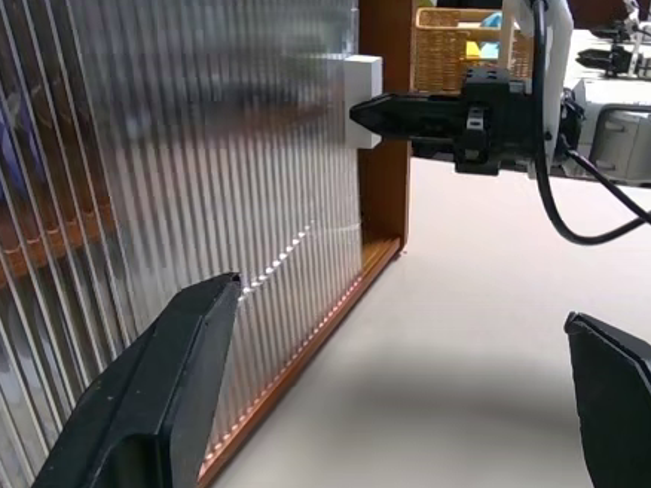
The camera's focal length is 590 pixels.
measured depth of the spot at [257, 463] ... 320 millimeters
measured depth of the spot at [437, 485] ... 300 millimeters
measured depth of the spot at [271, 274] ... 323 millimeters
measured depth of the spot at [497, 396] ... 356 millimeters
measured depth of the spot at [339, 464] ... 316 millimeters
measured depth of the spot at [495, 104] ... 323 millimeters
